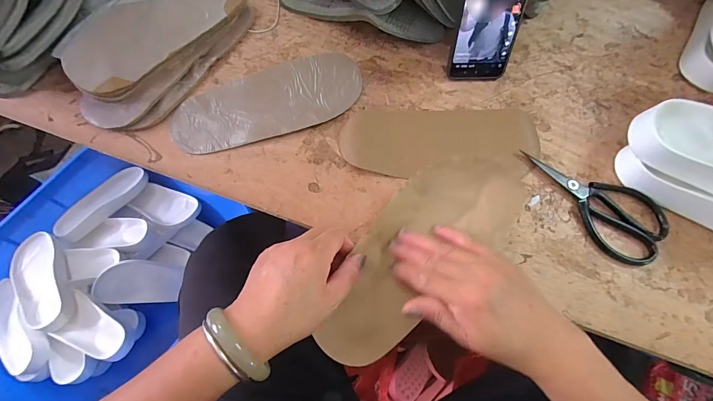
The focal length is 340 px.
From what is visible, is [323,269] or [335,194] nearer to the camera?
[323,269]

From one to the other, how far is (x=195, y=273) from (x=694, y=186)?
25.80 inches

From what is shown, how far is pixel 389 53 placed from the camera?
1.583 ft

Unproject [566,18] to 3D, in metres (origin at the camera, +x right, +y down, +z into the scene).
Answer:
(0.317, -0.276, 0.527)

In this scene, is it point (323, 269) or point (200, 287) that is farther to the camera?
point (200, 287)

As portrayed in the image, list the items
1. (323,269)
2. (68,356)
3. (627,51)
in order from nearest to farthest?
1. (323,269)
2. (627,51)
3. (68,356)

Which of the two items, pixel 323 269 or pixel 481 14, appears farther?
pixel 481 14

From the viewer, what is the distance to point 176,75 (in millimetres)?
438

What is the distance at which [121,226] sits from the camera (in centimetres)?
83.3

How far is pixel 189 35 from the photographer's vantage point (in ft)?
1.466

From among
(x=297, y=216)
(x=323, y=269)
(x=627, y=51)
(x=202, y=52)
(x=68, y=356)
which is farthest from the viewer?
(x=68, y=356)

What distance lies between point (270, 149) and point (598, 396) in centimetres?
38.7

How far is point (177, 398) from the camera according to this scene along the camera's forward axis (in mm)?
245

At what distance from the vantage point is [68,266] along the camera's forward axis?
30.02 inches

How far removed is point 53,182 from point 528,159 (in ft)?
3.351

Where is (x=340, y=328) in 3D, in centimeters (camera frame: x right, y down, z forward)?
(-1.6, 12.5, 33.6)

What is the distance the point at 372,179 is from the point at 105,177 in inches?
33.10

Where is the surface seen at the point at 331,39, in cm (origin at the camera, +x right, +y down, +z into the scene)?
(-3.7, -23.0, 49.2)

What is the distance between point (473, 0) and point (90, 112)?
1.561ft

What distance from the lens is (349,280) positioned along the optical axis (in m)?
0.311

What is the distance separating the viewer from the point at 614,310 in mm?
355

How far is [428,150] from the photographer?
42.0 cm

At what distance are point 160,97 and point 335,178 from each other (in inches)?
9.64
